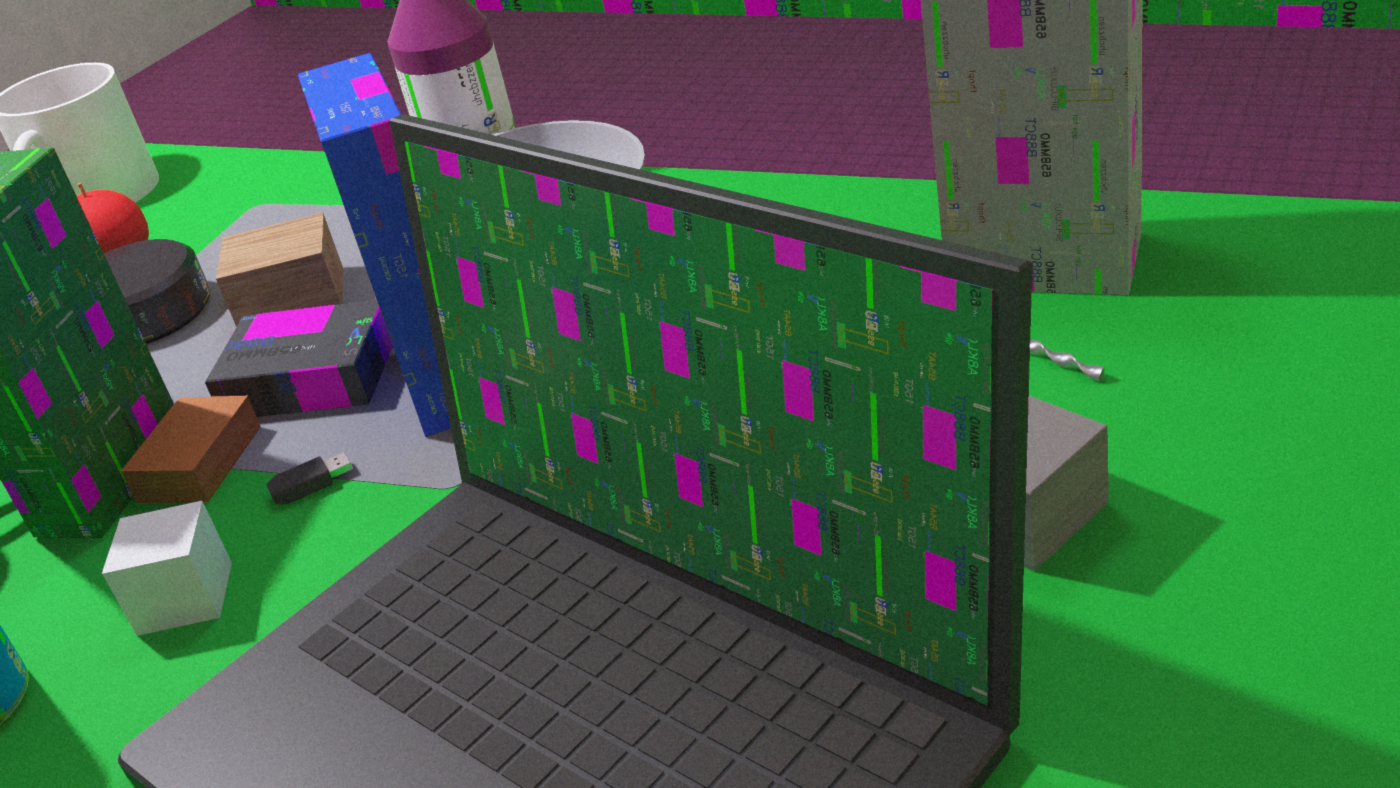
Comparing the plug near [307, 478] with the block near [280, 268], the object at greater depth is the block.
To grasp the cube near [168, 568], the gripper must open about 57mm.
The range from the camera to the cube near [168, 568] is 662mm.
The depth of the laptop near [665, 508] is 613mm.
